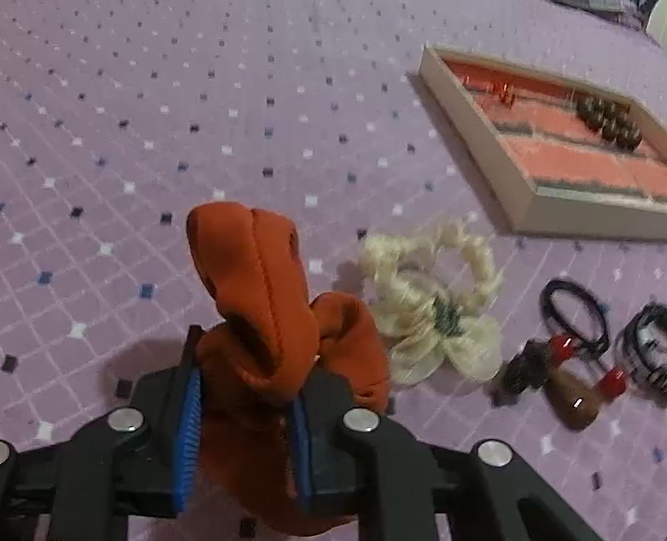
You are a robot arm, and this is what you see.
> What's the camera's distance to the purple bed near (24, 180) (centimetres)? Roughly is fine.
About 23 cm.
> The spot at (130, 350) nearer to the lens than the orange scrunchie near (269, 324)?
No.
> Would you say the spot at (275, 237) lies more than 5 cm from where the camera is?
Yes.
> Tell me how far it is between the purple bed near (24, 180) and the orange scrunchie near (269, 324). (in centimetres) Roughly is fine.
Somewhere around 24 cm.
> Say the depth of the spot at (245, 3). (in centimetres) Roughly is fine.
54 cm from the camera.
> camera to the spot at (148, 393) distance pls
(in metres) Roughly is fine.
Depth: 0.08 m.
